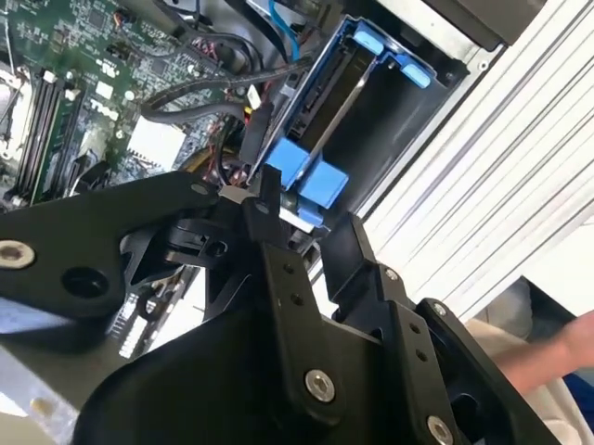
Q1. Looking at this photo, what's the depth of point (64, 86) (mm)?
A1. 322mm

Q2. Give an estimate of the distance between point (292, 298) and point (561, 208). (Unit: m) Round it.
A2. 0.43m

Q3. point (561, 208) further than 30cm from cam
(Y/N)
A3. Y

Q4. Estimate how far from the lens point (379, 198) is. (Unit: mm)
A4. 223mm

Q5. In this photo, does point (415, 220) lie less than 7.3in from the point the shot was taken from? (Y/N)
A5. N

